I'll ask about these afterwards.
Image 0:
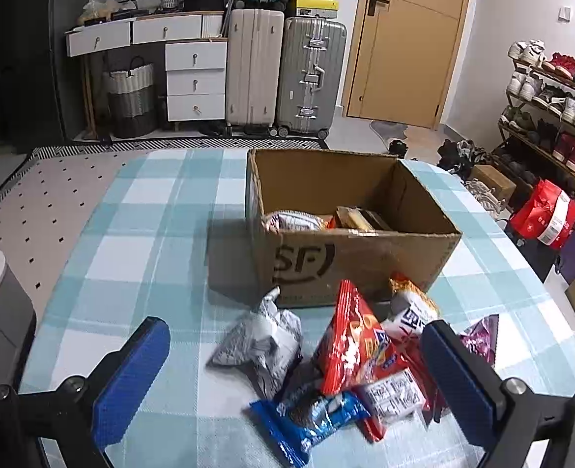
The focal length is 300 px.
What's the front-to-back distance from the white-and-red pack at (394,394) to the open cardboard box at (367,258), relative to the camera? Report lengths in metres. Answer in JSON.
{"result_m": 0.067}
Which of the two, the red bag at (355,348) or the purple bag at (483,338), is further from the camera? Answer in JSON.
{"result": "purple bag"}
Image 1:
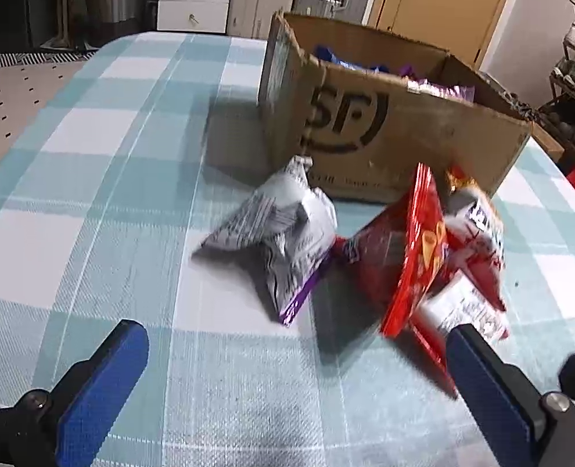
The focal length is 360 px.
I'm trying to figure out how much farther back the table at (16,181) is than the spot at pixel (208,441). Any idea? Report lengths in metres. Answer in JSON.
{"result_m": 0.088}
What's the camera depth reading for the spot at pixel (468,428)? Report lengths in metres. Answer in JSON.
{"result_m": 0.177}
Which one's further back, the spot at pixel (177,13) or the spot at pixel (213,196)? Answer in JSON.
{"result": "spot at pixel (177,13)"}
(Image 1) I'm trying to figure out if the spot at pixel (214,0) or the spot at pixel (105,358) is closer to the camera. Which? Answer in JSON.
{"result": "spot at pixel (105,358)"}
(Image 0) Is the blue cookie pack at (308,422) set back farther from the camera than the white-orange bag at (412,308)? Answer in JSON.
{"result": false}
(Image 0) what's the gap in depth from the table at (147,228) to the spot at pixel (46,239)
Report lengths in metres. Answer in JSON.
{"result_m": 0.625}
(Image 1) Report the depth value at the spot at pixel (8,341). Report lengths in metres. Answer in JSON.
{"result_m": 0.160}
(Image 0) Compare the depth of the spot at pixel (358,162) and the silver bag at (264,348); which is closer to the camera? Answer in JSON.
{"result": "silver bag at (264,348)"}
